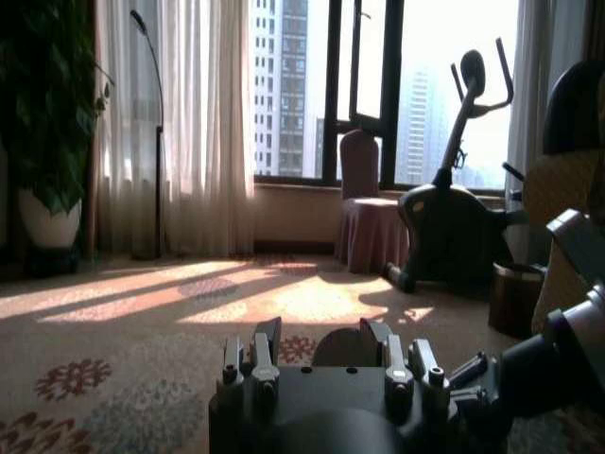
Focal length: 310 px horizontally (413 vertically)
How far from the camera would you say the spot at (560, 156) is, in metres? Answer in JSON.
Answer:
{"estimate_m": 1.20}
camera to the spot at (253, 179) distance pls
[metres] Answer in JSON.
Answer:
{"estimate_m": 2.79}
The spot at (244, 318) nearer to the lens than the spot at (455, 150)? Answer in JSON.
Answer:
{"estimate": true}
